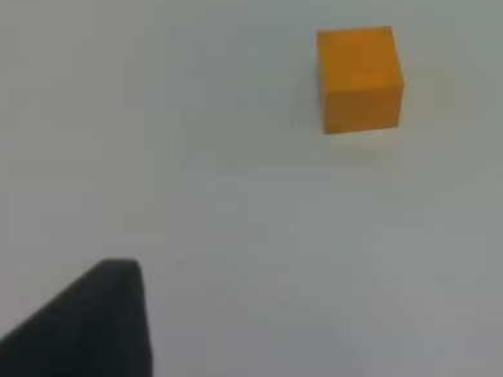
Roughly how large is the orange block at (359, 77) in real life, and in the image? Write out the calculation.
Real size ≈ 5.5 cm
Opposite edges: (355, 28), (365, 130)
Apparent size = √((365 - 355)² + (130 - 28)²) = 102 px
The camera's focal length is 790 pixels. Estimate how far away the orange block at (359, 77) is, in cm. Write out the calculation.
Depth = focal length × real size / apparent size = 790 × 5.5 / 102 = 42.6 cm
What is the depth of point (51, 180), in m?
0.403
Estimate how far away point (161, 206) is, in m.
0.397
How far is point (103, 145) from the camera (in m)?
0.417
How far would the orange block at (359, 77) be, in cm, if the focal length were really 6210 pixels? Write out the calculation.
Depth = focal length × real size / apparent size = 6210 × 5.5 / 102 = 334.9 cm
